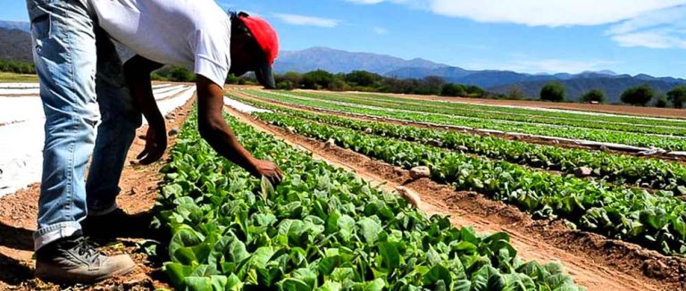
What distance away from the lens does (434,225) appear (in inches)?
152

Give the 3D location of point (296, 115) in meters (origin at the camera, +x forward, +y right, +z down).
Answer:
(27.23, -2.24, -1.43)

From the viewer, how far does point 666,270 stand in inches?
197

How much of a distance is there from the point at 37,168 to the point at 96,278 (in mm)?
3622

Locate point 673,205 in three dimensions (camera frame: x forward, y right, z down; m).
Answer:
(6.30, 3.64, 0.66)

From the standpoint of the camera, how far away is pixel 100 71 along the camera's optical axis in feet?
12.8

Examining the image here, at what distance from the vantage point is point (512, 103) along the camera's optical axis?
67250mm

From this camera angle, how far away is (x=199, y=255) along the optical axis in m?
3.05

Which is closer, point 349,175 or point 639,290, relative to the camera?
point 639,290

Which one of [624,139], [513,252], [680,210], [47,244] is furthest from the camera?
[624,139]

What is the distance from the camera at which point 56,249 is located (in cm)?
293

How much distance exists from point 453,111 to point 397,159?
30.7 meters

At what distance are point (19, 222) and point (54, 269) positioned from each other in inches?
71.4

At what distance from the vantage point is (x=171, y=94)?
137ft

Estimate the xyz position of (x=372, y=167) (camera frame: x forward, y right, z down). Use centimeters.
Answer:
(1084, 55, 42)

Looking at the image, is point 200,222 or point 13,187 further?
point 13,187

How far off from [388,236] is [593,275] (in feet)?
8.27

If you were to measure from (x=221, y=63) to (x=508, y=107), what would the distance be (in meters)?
55.5

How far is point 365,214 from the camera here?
14.1 ft

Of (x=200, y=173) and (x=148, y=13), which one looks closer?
(x=148, y=13)

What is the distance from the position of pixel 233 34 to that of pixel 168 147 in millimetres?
7409

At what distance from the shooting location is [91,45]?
3104mm

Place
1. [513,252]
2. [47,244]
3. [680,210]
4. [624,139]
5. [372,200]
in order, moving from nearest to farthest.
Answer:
[47,244]
[513,252]
[372,200]
[680,210]
[624,139]
